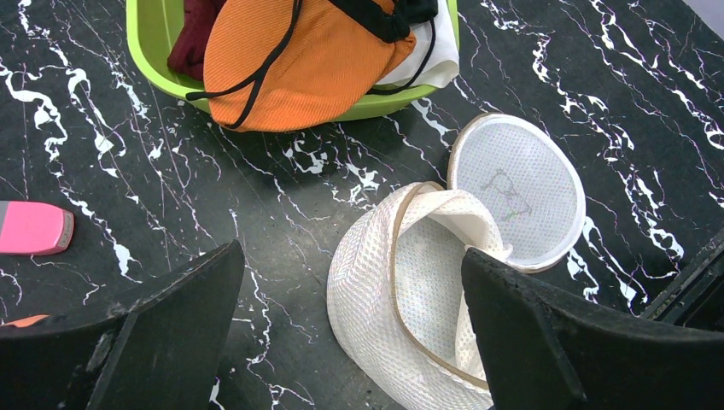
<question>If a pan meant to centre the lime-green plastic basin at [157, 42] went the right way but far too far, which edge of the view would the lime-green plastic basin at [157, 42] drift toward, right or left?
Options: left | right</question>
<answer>right</answer>
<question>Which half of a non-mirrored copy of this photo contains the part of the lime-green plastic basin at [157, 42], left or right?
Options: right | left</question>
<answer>left</answer>
